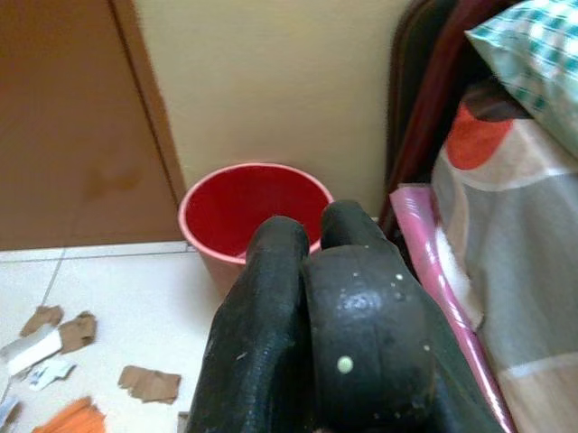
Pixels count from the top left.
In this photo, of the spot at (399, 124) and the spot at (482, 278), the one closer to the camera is the spot at (482, 278).
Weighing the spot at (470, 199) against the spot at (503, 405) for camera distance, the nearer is the spot at (503, 405).
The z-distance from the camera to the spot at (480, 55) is forty-seven centimetres.
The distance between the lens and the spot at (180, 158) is seventy-six centimetres.
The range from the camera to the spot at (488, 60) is forty-six centimetres.
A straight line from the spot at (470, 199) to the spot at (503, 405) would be twenty-five centimetres long.
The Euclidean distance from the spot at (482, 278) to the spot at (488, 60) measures twenty-seven centimetres.
